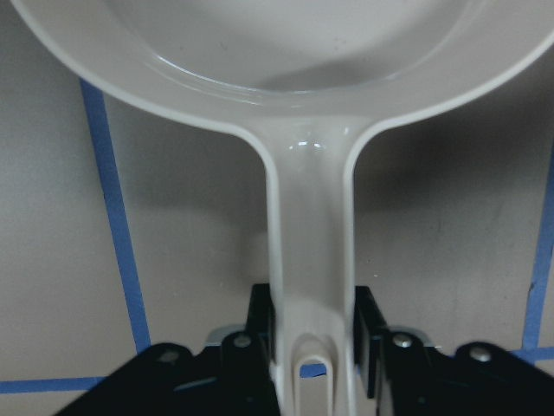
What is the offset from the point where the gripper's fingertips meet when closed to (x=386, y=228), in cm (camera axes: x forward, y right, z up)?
(6.5, 4.5, 2.7)

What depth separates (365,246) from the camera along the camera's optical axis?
8.94 inches

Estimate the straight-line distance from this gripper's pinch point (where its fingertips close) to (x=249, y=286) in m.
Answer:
0.081

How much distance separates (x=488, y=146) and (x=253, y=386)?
0.183 meters

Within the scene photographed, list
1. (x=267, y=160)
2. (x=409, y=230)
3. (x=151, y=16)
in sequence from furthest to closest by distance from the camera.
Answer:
(x=409, y=230) > (x=151, y=16) > (x=267, y=160)

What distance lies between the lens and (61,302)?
23.3cm

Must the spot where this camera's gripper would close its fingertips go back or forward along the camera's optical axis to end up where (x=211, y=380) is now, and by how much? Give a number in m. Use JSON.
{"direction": "back", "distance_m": 0.059}

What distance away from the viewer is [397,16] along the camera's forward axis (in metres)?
0.182

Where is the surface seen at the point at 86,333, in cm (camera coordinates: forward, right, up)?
(24.0, -11.7, -7.5)

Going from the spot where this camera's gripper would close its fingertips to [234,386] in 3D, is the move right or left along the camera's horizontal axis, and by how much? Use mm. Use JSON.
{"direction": "left", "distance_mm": 22}

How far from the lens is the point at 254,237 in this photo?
8.81 inches

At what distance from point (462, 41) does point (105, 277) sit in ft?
0.718

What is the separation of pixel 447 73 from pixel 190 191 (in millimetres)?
136

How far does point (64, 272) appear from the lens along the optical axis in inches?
8.96

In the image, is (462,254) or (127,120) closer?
(127,120)

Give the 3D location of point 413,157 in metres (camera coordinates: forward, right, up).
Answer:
(0.212, 0.068, 0.026)

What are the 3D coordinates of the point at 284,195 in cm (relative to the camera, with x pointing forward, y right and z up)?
(15.1, 0.0, 0.4)

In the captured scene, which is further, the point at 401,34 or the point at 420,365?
the point at 401,34

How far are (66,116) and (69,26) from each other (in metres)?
0.065

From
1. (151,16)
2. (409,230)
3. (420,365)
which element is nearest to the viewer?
(420,365)

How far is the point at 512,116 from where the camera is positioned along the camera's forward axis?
207mm

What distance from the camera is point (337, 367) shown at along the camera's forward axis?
0.488 feet

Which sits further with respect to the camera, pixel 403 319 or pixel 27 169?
pixel 403 319

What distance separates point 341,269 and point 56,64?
0.165 meters

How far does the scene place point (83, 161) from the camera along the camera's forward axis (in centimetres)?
20.8

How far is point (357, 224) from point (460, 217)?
5.7 centimetres

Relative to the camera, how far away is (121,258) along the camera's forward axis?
22.6cm
